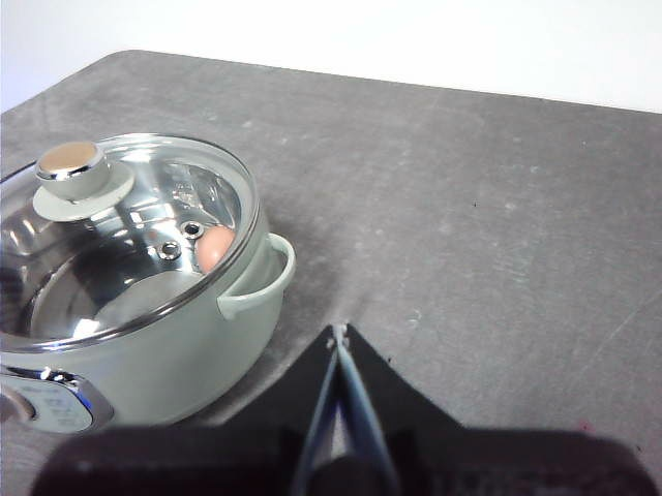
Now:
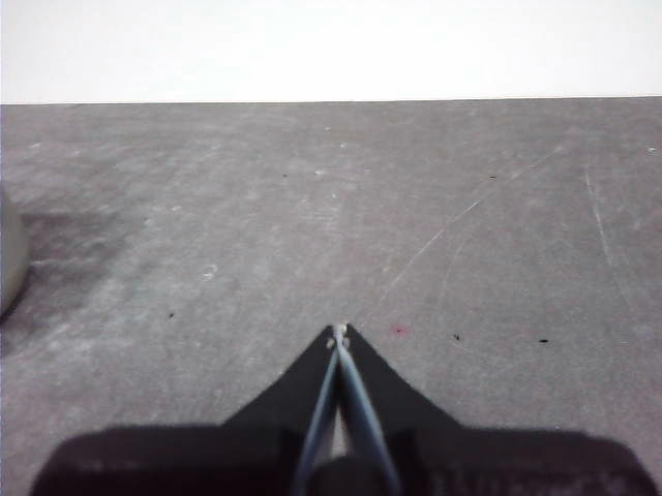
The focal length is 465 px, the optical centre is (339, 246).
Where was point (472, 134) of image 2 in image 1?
out of view
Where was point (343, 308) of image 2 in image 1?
[535, 389]
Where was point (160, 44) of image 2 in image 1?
[358, 21]
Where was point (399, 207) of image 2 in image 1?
[592, 272]
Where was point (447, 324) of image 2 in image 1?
[630, 432]
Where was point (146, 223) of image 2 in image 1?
[356, 247]
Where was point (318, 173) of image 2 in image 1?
[508, 206]
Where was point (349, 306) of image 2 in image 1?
[540, 388]
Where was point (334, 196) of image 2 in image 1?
[525, 244]
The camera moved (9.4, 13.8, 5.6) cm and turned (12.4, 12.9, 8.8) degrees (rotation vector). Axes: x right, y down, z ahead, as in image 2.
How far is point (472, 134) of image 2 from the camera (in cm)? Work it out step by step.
Match in image 1: out of view, so can't triangulate
Depth ~ 59.5 cm
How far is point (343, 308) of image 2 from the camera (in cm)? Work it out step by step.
Match in image 1: (535, 389)
Lens distortion: small
Corrected for the turn = (535, 389) rotated by (-12.4, -12.9, -8.8) degrees = (459, 468)
Shift in y = 468 - 308 = 160 px
Pixels from centre = 468 - 246 = 222 px
Depth = (focal length * move down - pixels from centre * move ahead) / shift = (465 * 13.8 - 222 * 5.6) / 160 = (6417 - 1243.2) / 160 = 5173.8 / 160 = 32.3 cm
